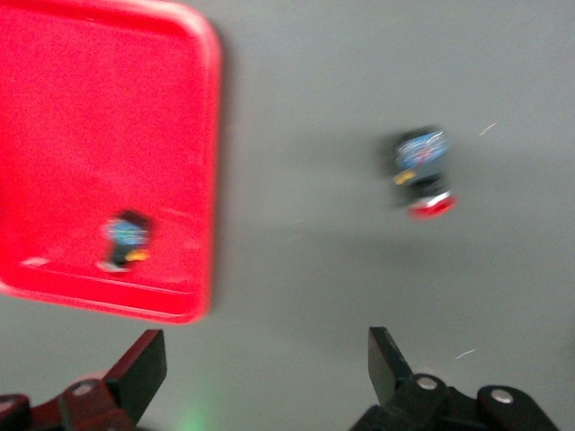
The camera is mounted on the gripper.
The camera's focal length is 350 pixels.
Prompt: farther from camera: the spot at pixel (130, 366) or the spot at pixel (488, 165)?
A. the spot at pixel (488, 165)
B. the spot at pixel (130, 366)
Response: A

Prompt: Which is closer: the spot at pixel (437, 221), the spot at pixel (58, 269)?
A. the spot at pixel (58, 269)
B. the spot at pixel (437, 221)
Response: B

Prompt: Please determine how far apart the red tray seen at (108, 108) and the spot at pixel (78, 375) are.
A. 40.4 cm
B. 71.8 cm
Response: A

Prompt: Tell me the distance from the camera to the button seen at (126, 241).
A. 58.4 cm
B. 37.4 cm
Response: B

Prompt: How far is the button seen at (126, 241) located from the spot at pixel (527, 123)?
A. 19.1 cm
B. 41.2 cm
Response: B

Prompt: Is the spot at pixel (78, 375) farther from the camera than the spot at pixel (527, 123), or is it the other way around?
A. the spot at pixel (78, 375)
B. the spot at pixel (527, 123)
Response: A

